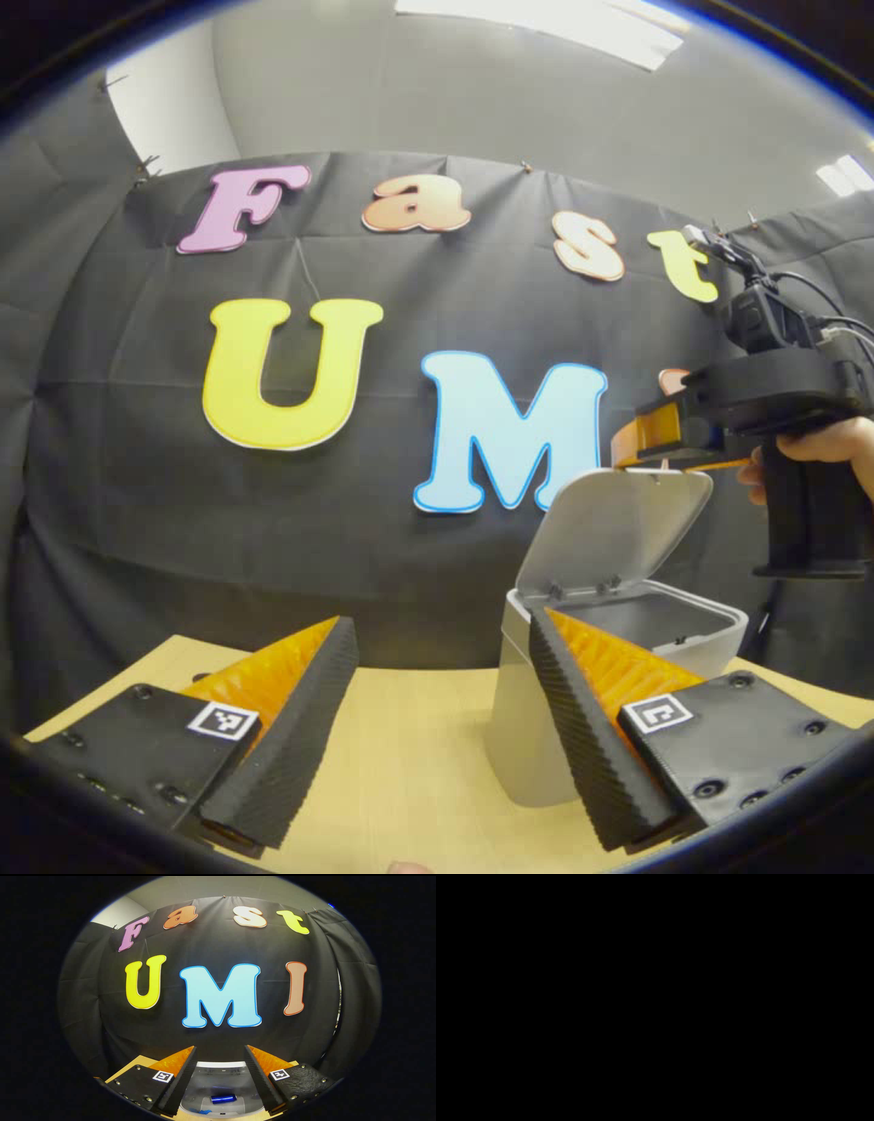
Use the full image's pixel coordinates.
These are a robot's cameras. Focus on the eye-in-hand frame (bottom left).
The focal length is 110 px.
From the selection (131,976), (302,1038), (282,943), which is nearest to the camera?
(282,943)

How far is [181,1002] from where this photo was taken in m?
0.451

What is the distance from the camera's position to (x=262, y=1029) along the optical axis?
46.2cm

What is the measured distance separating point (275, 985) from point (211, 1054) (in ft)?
1.581

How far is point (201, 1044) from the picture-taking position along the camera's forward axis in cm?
48.3

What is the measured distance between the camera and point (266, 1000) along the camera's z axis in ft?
1.419

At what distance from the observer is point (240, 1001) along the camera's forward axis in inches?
16.58

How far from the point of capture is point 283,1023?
46.2 centimetres

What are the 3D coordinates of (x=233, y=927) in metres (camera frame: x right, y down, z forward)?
(0.069, -0.409, 0.397)

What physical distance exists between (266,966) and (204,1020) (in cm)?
36.9

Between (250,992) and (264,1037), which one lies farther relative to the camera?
(264,1037)

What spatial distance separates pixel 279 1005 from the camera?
438 millimetres

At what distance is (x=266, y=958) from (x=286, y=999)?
23.4 cm

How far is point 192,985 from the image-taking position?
426 mm

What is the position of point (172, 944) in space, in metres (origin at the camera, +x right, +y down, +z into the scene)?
(-0.227, -0.320, 0.421)

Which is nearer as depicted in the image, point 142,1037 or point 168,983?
point 168,983

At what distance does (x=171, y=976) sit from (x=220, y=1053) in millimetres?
475

